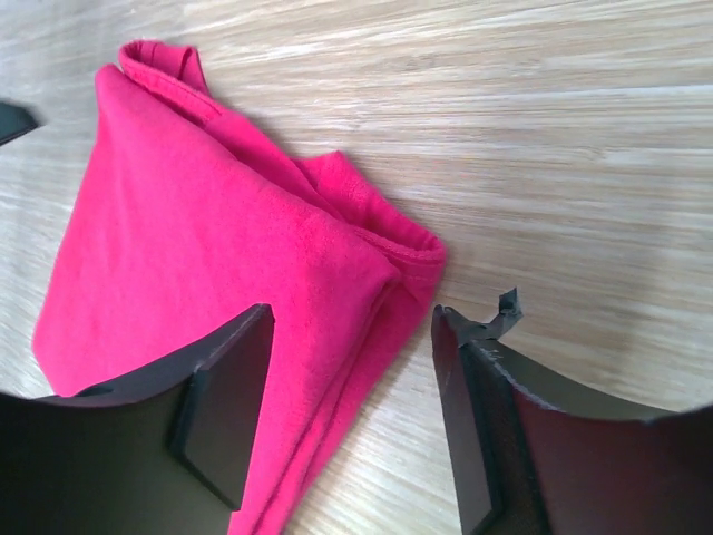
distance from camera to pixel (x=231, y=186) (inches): 8
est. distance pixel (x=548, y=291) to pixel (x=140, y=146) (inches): 8
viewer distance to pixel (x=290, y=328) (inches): 7
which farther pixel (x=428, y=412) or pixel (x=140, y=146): pixel (x=140, y=146)
